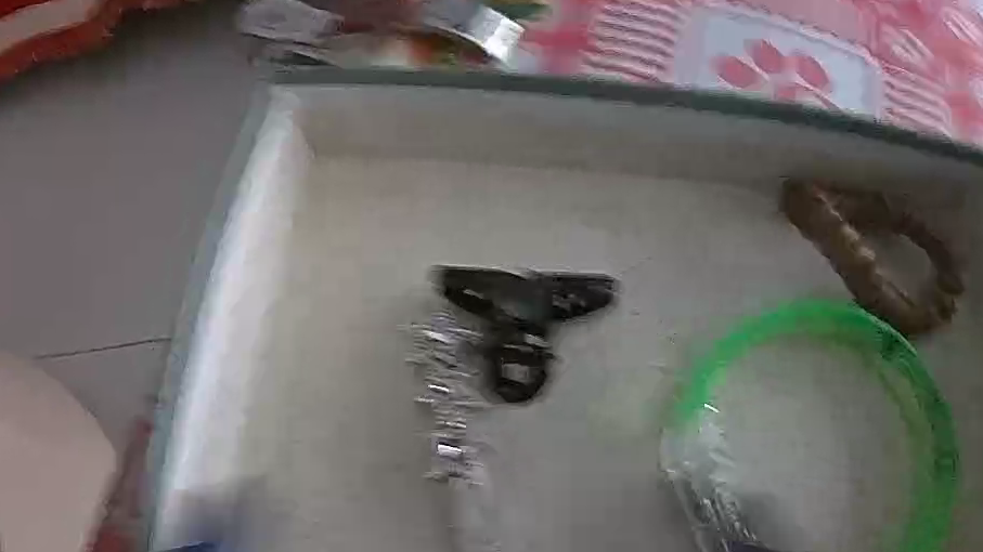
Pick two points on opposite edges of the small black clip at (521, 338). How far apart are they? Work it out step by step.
Real size ≈ 3.1 cm
Edges: (518, 403), (525, 273)
Size in pixels = √((525 − 518)² + (403 − 273)²) = 130 px
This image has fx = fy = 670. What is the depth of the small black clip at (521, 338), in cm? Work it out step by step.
Distance from the camera = focal length × real size / size in pixels = 670 × 3.1 / 130 = 16.0 cm
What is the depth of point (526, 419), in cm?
15.8
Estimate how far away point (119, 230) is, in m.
0.827
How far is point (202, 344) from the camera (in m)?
0.143
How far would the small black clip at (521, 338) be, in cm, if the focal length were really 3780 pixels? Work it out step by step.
Distance from the camera = focal length × real size / size in pixels = 3780 × 3.1 / 130 = 90.1 cm
